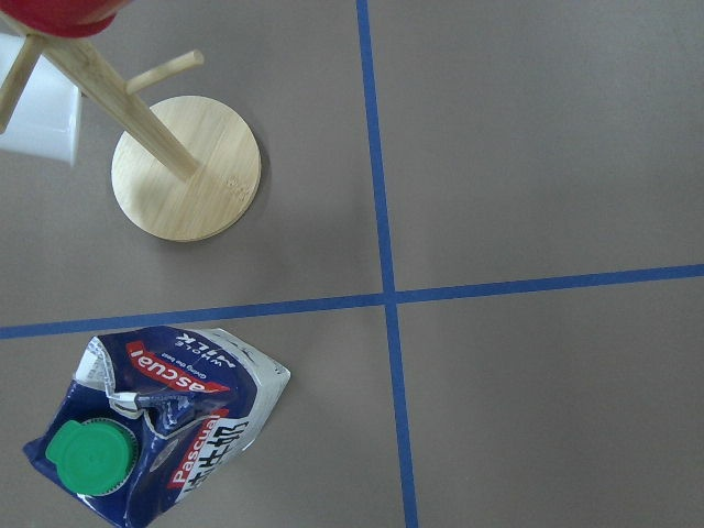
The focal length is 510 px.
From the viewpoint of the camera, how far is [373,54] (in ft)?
1.493

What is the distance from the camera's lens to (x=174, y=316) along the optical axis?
426 mm

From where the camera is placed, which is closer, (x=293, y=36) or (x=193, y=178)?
(x=193, y=178)

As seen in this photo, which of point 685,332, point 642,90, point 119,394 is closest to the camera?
point 119,394

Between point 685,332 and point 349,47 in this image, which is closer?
point 685,332

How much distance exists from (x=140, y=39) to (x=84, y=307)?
0.246 metres

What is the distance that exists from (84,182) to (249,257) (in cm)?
16.2

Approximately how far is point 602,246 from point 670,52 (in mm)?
188

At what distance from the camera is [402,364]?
415 mm

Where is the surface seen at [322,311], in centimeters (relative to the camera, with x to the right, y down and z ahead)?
(-2.5, 3.7, 42.3)

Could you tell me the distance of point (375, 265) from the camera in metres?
0.427

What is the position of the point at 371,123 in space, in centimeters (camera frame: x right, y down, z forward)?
(1.6, -12.5, 44.6)

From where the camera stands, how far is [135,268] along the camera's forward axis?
0.433 m

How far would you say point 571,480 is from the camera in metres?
0.398

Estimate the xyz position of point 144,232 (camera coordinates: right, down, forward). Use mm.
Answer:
(-178, -29, 437)

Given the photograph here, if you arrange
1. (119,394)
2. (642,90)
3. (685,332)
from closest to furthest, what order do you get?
(119,394)
(685,332)
(642,90)

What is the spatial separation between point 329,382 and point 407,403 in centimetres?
6.5

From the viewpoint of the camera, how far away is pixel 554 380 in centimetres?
41.0

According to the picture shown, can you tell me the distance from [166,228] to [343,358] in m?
0.182

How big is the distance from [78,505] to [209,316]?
180 mm

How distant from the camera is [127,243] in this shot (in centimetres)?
43.6

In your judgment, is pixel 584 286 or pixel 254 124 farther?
pixel 254 124

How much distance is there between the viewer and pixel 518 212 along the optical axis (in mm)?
430
